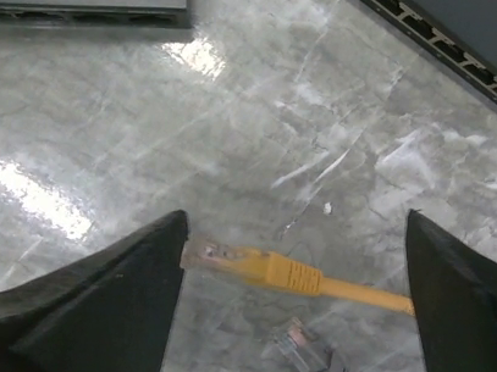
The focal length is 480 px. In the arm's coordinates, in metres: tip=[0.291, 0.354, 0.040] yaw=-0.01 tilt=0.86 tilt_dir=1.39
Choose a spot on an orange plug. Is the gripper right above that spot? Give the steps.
Orange plug: pixel (253, 267)
Where the gripper would land: (282, 213)
Offset right in the picture ≈ -0.012 m
Offset up in the picture ≈ -0.017 m
Picture right, in the arm's axes = (cos(yaw), sin(yaw)) = (cos(-0.01), sin(-0.01)) = (1.000, -0.010)
Picture up, in the arm's axes = (-sin(yaw), cos(yaw)) = (0.010, 1.000)
Move = offset right × picture right + offset up × picture up = -0.012 × (1.000, -0.010) + (-0.017) × (0.010, 1.000) = (-0.012, -0.017) m
Goal = tip + move = (0.291, 0.354) + (-0.012, -0.017) = (0.279, 0.337) m
Distance to move = √((-0.012)² + (-0.017)²) = 0.021 m
Lined up (within 0.02 m)? 0.021 ≥ 0.02, so no
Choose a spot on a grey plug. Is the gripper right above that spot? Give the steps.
Grey plug: pixel (320, 364)
Where the gripper would land: (282, 213)
Offset right in the picture ≈ 0.014 m
Offset up in the picture ≈ -0.058 m
Picture right, in the arm's axes = (cos(yaw), sin(yaw)) = (cos(-0.01), sin(-0.01)) = (1.000, -0.010)
Picture up, in the arm's axes = (-sin(yaw), cos(yaw)) = (0.010, 1.000)
Move = offset right × picture right + offset up × picture up = 0.014 × (1.000, -0.010) + (-0.058) × (0.010, 1.000) = (0.013, -0.058) m
Goal = tip + move = (0.291, 0.354) + (0.013, -0.058) = (0.304, 0.296) m
Distance to move = √(0.013² + (-0.058)²) = 0.059 m
Lined up (within 0.02 m)? 0.059 ≥ 0.02, so no
